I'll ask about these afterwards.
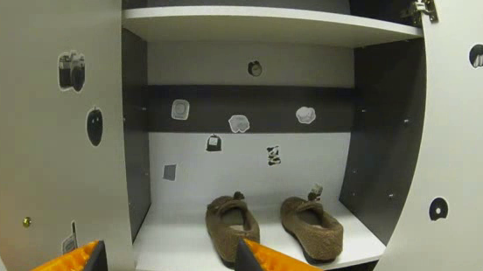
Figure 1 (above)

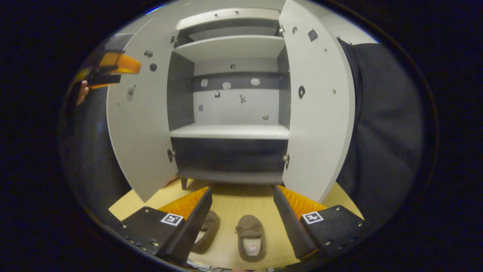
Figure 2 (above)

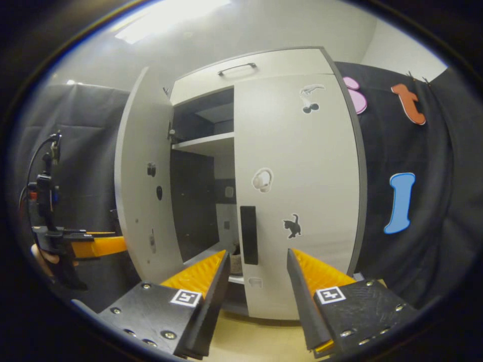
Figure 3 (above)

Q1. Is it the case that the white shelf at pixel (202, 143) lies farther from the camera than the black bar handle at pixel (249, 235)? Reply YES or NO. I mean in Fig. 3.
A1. YES.

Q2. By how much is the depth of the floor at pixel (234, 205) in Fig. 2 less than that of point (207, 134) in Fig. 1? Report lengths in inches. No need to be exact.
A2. 8

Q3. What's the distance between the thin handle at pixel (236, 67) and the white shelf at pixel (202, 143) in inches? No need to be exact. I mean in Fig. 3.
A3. 11

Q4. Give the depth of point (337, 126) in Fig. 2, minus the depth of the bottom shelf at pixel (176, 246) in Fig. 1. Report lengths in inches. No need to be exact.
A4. -12

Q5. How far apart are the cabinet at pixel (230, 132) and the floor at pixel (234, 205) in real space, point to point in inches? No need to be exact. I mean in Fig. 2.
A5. 13

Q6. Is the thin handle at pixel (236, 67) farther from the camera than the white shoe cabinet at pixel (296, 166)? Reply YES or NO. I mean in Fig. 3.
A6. YES.

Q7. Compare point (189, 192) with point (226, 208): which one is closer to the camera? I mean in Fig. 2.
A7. point (226, 208)

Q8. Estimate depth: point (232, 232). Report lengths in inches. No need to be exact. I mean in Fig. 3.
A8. 27

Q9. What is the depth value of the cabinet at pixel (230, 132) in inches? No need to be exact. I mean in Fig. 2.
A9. 18

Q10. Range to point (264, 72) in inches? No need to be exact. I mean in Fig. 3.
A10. 13

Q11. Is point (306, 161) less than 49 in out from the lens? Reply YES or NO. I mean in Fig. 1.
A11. YES.

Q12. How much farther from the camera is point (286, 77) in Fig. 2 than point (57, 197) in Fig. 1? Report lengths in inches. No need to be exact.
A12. 10

